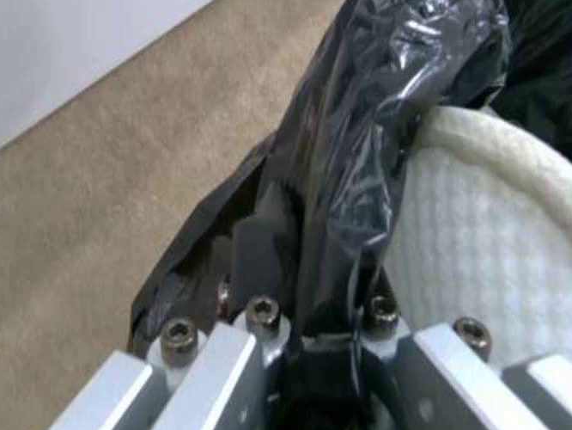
**Question:** What distance is the surface at (81, 146) from the camera at?
(1) 56.3cm
(2) 14.4cm
(3) 28.5cm
(4) 111.2cm
**Answer:** 1

**Question:** What's the depth of the surface at (144, 177) in this frame?
(1) 85.4cm
(2) 59.1cm
**Answer:** 2

**Question:** What's the depth to the surface at (178, 96)?
(1) 67.1cm
(2) 113.2cm
(3) 191.2cm
**Answer:** 1

**Question:** What depth does the camera see the surface at (45, 79) at?
(1) 161.1cm
(2) 89.6cm
(3) 49.8cm
**Answer:** 3

